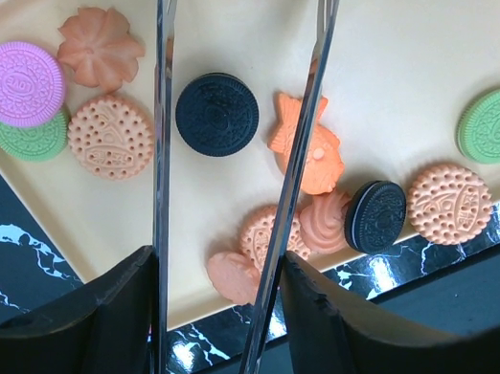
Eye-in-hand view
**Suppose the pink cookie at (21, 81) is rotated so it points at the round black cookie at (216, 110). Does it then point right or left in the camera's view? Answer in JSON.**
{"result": "right"}

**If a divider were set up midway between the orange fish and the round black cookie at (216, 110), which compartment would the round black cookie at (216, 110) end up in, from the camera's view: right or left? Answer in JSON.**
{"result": "left"}

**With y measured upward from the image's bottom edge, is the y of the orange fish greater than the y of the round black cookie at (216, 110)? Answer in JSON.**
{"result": "no"}

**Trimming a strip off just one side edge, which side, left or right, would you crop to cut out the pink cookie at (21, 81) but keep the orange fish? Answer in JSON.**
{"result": "left"}

